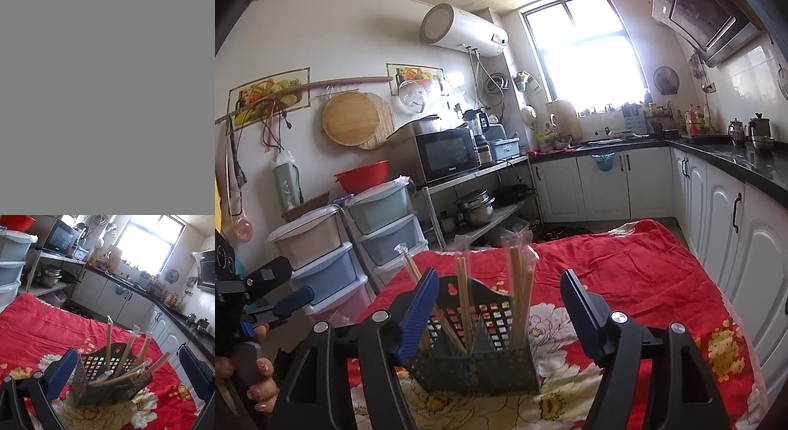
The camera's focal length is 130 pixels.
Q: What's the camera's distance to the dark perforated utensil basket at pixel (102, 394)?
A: 0.8 feet
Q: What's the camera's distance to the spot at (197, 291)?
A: 5.4 feet
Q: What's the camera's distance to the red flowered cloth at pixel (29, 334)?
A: 1.2 feet
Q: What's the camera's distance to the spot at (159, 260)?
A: 7.1 feet
